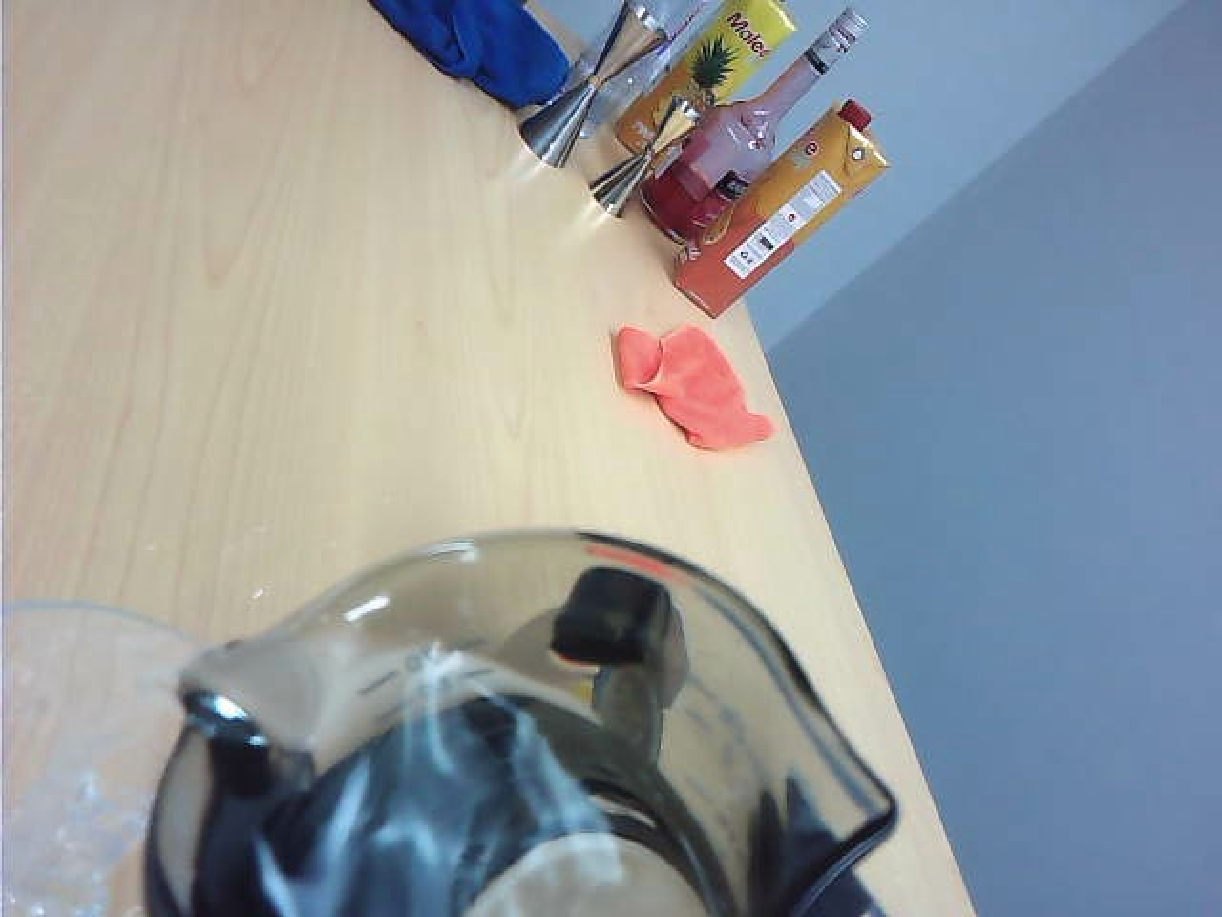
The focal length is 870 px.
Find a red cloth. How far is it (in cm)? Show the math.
Pixel: (694, 383)
Edges: (627, 327), (759, 440)
Span in the image = sqrt((759 - 627)^2 + (440 - 327)^2) = 174 px
Real span ≈ 16.4 cm
Depth = focal length * real span / span in the image = 870 * 16.4 / 174 = 82.0 cm
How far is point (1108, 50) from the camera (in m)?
2.092
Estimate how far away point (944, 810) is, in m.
1.634
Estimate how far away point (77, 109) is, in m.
0.468
